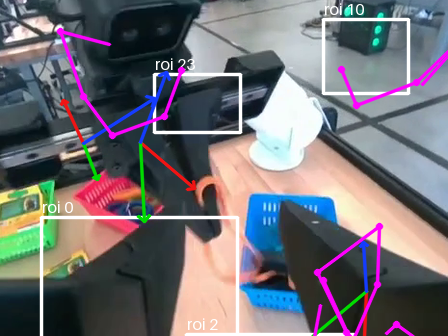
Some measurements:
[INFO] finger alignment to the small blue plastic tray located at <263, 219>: 7.3 cm to the right / 18.9 cm down.
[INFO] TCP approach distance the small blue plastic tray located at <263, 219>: 30.7 cm.
